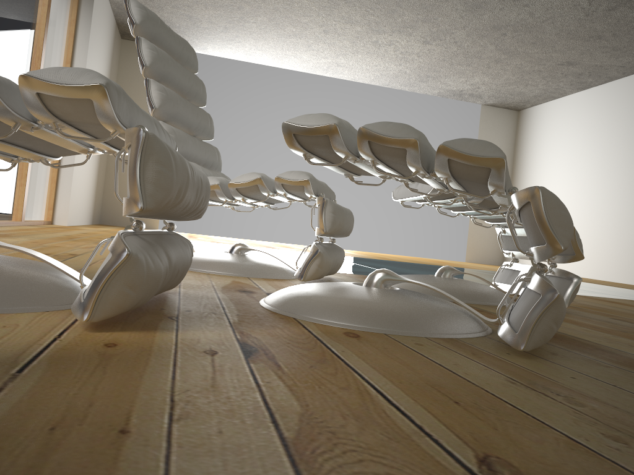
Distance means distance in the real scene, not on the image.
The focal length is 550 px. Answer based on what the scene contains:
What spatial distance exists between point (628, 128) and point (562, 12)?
7.00 feet

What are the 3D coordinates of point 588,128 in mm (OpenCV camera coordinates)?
(3498, -1196, 7072)

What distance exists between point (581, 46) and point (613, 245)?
2.34 m

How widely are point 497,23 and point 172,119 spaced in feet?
14.3

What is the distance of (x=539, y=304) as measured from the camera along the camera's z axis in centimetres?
94

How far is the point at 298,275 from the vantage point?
1.84 metres

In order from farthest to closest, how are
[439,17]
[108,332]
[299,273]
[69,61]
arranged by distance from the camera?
1. [439,17]
2. [69,61]
3. [299,273]
4. [108,332]

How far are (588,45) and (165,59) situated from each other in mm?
5150

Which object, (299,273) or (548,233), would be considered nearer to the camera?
(548,233)

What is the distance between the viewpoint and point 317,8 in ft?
18.2

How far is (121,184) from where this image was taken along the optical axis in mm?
7204

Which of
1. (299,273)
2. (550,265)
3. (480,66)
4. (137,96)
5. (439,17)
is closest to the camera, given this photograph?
(299,273)

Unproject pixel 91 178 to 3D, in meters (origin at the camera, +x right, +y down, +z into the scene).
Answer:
(-2.52, -0.48, 6.13)

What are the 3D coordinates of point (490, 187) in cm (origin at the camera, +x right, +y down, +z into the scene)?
(33, -6, 106)

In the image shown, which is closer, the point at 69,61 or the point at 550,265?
the point at 550,265

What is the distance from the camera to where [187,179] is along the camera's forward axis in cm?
92

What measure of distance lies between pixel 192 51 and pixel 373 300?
67.7 inches

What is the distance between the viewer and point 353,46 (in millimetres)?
6517

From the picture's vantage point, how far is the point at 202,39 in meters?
6.89

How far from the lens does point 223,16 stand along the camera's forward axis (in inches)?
238

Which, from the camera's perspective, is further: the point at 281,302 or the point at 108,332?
the point at 281,302

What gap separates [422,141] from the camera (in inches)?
41.8

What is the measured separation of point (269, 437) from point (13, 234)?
2.94 meters
